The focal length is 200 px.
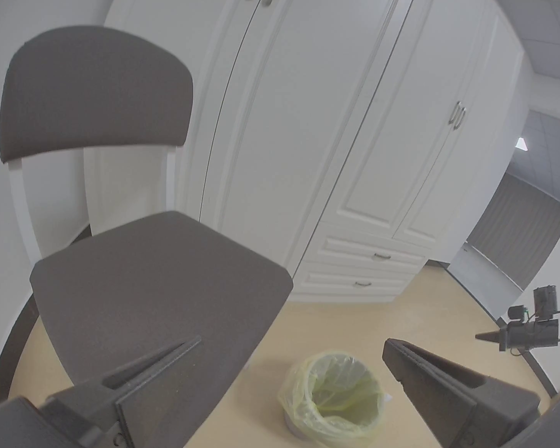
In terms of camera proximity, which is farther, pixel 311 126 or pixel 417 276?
pixel 417 276

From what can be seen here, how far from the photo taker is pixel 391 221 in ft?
2.568

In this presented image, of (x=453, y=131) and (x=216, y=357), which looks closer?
(x=216, y=357)

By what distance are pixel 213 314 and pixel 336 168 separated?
21.79 inches

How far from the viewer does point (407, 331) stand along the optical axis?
92.5 centimetres

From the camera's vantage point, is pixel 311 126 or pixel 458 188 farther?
pixel 458 188

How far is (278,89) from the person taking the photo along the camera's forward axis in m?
0.483

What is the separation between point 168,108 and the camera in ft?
1.190

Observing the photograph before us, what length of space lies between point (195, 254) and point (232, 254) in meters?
0.076

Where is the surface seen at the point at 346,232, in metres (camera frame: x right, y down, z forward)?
(0.264, 0.030, 0.763)

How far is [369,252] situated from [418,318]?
761 millimetres

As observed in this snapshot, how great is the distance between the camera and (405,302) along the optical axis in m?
1.191

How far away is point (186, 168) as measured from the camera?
0.541 metres

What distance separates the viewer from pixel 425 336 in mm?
920

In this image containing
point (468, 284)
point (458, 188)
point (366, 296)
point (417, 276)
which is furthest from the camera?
point (468, 284)

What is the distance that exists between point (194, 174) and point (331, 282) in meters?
0.734

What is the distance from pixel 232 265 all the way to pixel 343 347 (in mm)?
701

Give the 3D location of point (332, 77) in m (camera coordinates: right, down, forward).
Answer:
(0.139, -0.415, 0.482)

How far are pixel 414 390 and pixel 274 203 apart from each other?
615 mm

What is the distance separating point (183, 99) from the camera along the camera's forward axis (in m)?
0.388

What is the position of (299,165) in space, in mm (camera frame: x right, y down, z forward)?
(58, -180, 600)

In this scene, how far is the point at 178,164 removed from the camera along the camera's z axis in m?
0.530

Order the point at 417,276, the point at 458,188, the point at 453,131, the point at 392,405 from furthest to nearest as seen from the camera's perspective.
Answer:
the point at 417,276 > the point at 458,188 > the point at 453,131 > the point at 392,405
